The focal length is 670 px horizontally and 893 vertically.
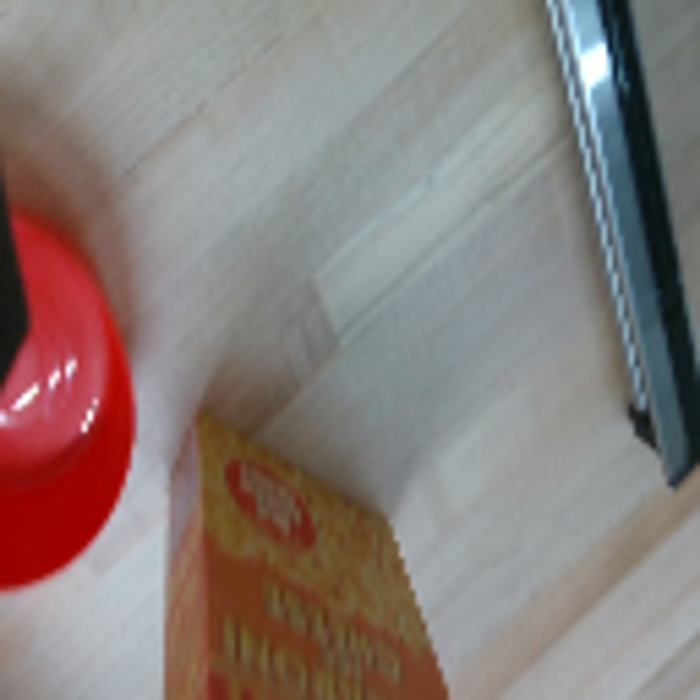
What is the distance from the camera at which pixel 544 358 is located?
37.9 centimetres

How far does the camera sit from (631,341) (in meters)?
0.378

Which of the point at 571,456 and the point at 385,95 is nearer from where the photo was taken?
the point at 385,95

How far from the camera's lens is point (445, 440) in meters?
0.377

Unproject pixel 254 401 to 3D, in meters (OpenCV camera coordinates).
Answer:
(-0.049, 0.021, 0.345)

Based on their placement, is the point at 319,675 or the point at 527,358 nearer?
the point at 319,675

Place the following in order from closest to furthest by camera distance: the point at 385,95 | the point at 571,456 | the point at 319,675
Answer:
the point at 319,675 < the point at 385,95 < the point at 571,456

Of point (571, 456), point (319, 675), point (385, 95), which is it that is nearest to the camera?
point (319, 675)

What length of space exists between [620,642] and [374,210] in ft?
0.925

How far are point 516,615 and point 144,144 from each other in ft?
0.980

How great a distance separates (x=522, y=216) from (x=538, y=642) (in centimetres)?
21.0

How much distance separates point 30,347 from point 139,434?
58 mm

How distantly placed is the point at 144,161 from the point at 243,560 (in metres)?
0.139

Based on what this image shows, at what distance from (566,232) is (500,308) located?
0.149 ft

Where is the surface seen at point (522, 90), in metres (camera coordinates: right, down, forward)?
(0.084, -0.095, 0.334)

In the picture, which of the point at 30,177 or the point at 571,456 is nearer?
the point at 30,177

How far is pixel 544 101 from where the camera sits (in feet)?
1.109

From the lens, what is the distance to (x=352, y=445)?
0.364 meters

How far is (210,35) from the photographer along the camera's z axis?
29.6 cm

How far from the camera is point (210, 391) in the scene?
33.8cm

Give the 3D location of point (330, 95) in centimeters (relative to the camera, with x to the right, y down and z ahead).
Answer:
(-0.9, -8.8, 31.4)

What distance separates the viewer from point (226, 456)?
32.4 cm

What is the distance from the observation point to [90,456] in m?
0.318
